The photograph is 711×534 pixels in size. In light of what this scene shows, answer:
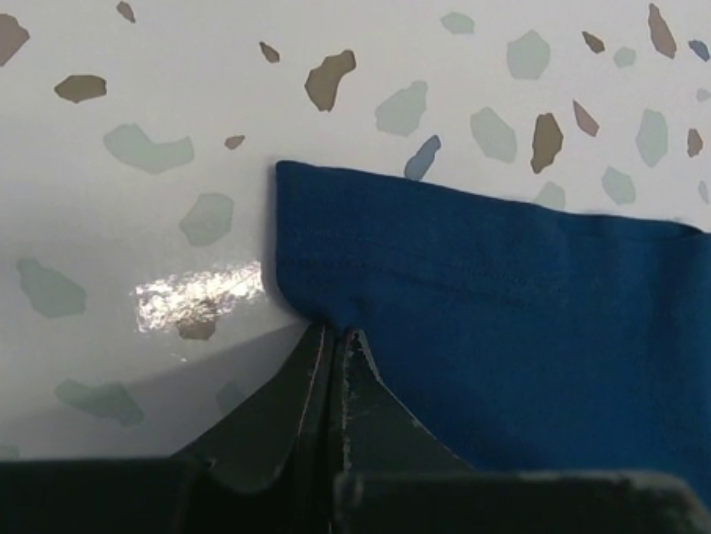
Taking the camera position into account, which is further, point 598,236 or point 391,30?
point 598,236

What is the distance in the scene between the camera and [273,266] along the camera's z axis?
0.493ft

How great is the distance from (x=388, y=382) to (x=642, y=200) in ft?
0.372

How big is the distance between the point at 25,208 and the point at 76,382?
38mm

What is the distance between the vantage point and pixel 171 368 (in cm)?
13.9

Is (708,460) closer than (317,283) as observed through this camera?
No

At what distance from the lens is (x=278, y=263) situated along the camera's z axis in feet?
0.493

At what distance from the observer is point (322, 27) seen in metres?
0.159

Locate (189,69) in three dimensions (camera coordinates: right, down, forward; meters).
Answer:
(-0.040, -0.047, 0.144)

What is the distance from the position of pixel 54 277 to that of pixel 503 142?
0.415 ft

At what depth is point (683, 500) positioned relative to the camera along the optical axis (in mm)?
33

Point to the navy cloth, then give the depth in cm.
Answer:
(532, 311), 17.9 cm

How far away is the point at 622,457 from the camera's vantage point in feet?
0.626

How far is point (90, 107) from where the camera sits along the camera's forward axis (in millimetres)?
135

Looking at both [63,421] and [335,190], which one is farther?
[335,190]

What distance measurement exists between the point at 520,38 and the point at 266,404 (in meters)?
0.146

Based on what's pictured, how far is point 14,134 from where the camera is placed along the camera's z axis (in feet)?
0.421

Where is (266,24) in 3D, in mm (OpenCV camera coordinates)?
(-23, -62, 153)
